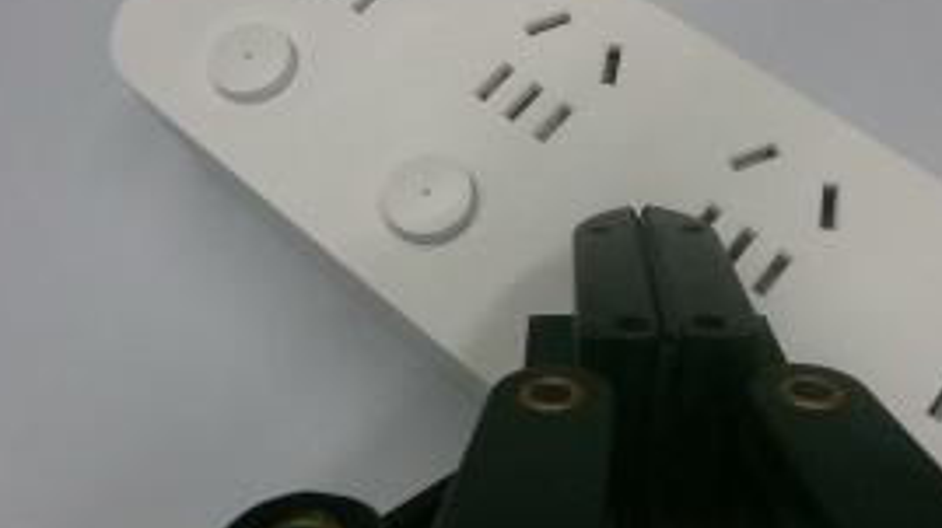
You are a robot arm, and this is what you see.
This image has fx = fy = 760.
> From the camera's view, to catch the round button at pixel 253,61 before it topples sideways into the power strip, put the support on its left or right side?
right
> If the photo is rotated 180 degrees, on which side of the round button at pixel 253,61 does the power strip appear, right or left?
left
